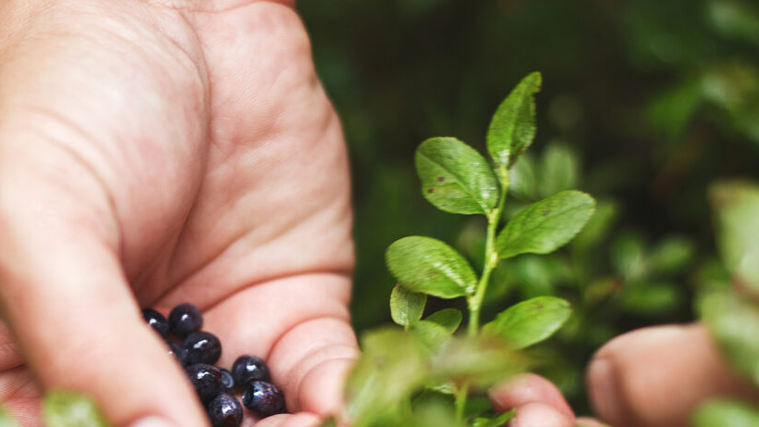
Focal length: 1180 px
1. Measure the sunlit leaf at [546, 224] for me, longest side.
20mm
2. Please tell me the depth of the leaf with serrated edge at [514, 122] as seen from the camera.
229mm
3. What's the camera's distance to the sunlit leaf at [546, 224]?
218mm
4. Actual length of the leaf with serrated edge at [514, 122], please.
19mm
